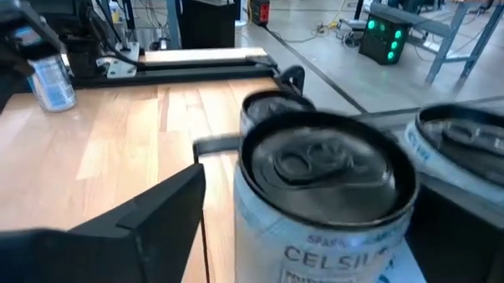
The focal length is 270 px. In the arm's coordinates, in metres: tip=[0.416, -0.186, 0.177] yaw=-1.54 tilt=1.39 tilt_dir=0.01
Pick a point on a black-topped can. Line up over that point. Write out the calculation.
Black-topped can: pixel (470, 145)
Going straight down, the gripper lands at: (292, 177)
Offset right in the image ≈ 0.060 m
Offset up in the image ≈ -0.004 m
Image right, in the arm's axes = (cos(yaw), sin(yaw)) = (cos(-1.54), sin(-1.54)) = (0.031, -1.000)
Image up, in the arm's axes = (-sin(yaw), cos(yaw)) = (1.000, 0.031)
Move = offset right × image right + offset up × image up = 0.060 × (0.031, -1.000) + (-0.004) × (1.000, 0.031) = (-0.002, -0.060) m
New position = tip + move = (0.416, -0.186) + (-0.002, -0.060) = (0.414, -0.246) m
Length of the move = √((-0.002)² + (-0.060)²) = 0.060 m
Lined up before the move (within 0.02 m)? 0.060 ≥ 0.02, so no
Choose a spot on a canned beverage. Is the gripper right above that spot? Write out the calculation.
Canned beverage: pixel (328, 187)
Going straight down, the gripper lands at: (292, 177)
Offset right in the image ≈ 0.005 m
Offset up in the image ≈ -0.024 m
Image right, in the arm's axes = (cos(yaw), sin(yaw)) = (cos(-1.54), sin(-1.54)) = (0.031, -1.000)
Image up, in the arm's axes = (-sin(yaw), cos(yaw)) = (1.000, 0.031)
Move = offset right × image right + offset up × image up = 0.005 × (0.031, -1.000) + (-0.024) × (1.000, 0.031) = (-0.024, -0.006) m
New position = tip + move = (0.416, -0.186) + (-0.024, -0.006) = (0.392, -0.192) m
Length of the move = √((-0.024)² + (-0.006)²) = 0.025 m
Lined up (within 0.02 m)? 0.025 ≥ 0.02, so no
